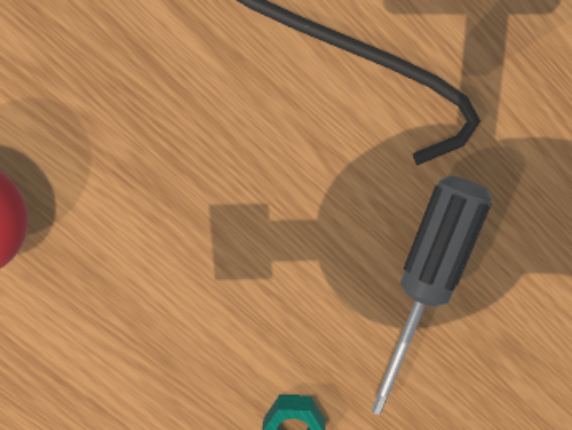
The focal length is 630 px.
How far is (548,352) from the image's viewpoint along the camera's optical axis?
0.929ft

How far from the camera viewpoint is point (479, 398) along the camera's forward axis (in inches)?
11.45

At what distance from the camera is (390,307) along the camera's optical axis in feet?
0.924

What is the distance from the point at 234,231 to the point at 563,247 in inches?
5.67

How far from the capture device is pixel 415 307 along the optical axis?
266mm

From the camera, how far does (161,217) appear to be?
27.7 centimetres

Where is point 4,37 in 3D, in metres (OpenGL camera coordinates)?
(-0.111, 0.070, -0.262)

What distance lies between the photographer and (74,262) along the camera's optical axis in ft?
0.932

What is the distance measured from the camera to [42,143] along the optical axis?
0.891 ft

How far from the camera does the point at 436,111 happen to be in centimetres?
25.9

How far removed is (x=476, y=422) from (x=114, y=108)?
0.218 metres

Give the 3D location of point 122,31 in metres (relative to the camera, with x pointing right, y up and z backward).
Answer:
(-0.064, 0.072, -0.258)

